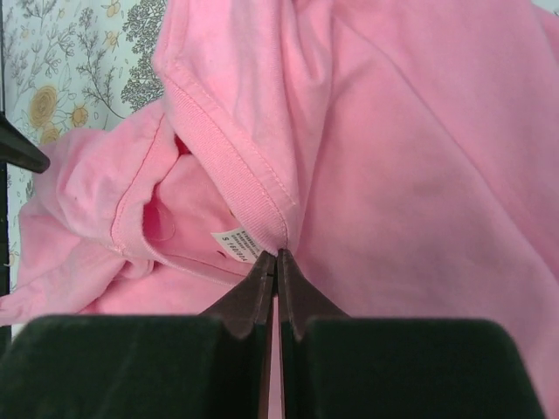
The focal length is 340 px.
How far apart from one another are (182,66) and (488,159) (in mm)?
138

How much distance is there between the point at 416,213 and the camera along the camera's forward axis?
0.16m

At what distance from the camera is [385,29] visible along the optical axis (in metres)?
0.17

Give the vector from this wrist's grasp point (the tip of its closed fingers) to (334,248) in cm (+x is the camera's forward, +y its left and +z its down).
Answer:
(2.2, -2.9, -0.2)

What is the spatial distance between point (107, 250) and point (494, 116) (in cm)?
20.7

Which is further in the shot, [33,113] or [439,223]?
[33,113]

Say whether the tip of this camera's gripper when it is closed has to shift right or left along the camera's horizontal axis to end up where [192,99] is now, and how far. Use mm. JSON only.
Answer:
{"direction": "left", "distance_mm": 36}

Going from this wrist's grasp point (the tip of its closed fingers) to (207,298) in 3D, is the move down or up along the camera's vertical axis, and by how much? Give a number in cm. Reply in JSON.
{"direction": "down", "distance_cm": 3.0}

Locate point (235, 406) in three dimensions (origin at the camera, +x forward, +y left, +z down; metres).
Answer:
(0.050, 0.006, 0.028)

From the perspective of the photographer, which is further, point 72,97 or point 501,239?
point 72,97

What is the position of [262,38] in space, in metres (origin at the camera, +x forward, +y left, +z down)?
(0.145, 0.007, -0.074)

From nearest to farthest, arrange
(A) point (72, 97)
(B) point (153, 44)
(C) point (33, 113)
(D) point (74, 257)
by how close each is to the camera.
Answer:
(D) point (74, 257)
(B) point (153, 44)
(A) point (72, 97)
(C) point (33, 113)

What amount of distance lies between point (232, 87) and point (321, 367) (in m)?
0.14

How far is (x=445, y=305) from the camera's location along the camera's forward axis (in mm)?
147

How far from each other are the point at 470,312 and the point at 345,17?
6.13 inches

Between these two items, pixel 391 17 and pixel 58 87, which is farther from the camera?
pixel 58 87

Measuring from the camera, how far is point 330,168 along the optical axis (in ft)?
0.58

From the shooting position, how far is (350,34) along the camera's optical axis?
0.568 feet

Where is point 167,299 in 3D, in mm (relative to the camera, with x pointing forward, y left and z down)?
(209, 69, 53)

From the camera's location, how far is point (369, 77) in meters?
0.17

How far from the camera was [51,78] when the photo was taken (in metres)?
0.30

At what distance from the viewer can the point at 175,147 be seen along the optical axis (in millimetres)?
160

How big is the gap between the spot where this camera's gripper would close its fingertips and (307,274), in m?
0.03

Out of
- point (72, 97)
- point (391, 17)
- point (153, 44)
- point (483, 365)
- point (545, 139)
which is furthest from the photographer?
point (72, 97)

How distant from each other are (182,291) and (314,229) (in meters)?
0.09

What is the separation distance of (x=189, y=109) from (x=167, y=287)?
115mm

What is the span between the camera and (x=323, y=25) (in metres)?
0.17
